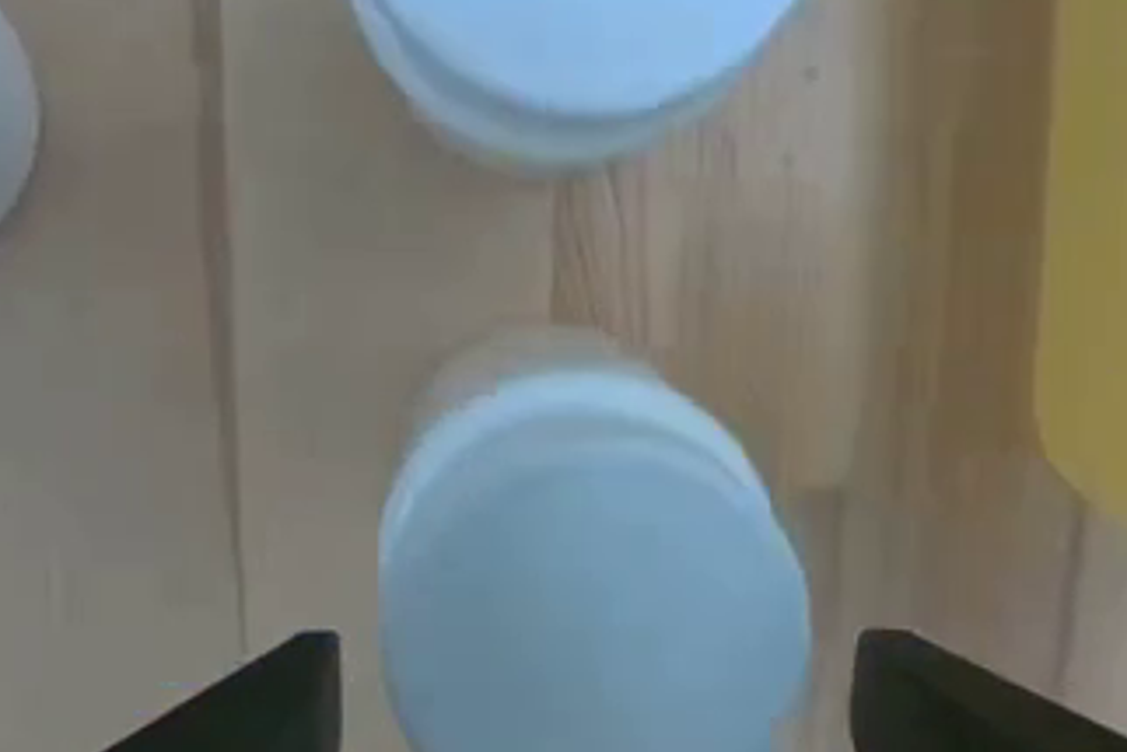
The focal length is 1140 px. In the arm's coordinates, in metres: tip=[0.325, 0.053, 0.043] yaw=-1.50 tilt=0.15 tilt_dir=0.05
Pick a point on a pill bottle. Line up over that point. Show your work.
Pill bottle: at (593, 613)
Spot straight below the gripper: (602, 670)
Gap right in the picture ≈ -0.002 m
Gap up in the picture ≈ 0.011 m
Picture right, in the arm's axes = (cos(yaw), sin(yaw)) = (cos(-1.50), sin(-1.50)) = (0.071, -0.997)
Picture up, in the arm's axes = (-sin(yaw), cos(yaw)) = (0.997, 0.071)
Move = gap right * picture right + gap up * picture up = -0.002 * (0.071, -0.997) + 0.011 * (0.997, 0.071) = (0.011, 0.003) m
Target = tip + move = (0.325, 0.053) + (0.011, 0.003) = (0.336, 0.056) m
Distance to move = sqrt(0.011^2 + 0.003^2) = 0.011 m
Already lined up (within 0.02 m)? 0.011 < 0.02, so yes
